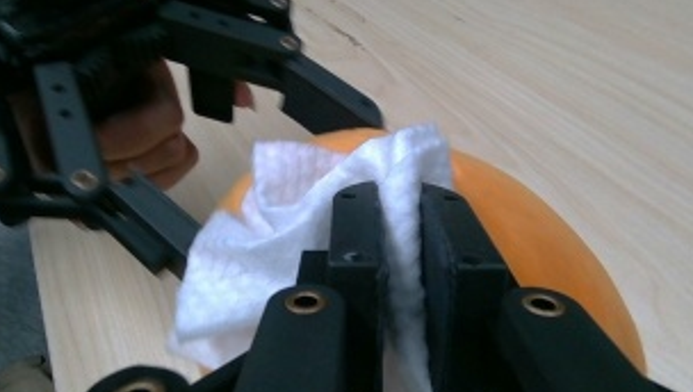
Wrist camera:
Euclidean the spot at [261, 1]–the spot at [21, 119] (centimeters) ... 8.9
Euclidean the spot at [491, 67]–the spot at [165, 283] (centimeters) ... 25.4
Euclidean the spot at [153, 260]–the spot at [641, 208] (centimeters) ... 23.2
